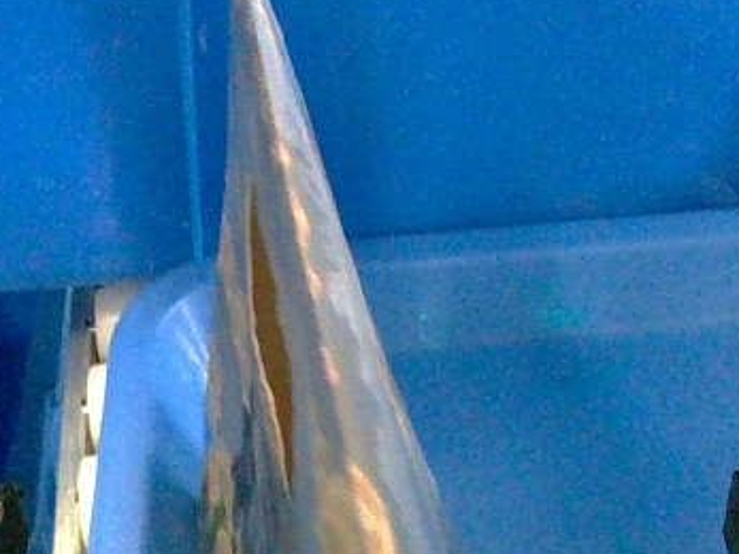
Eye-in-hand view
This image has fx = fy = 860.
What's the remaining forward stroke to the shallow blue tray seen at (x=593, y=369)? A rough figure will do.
6 inches
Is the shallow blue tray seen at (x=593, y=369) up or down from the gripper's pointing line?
down
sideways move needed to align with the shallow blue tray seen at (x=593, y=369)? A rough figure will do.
right: 3 inches
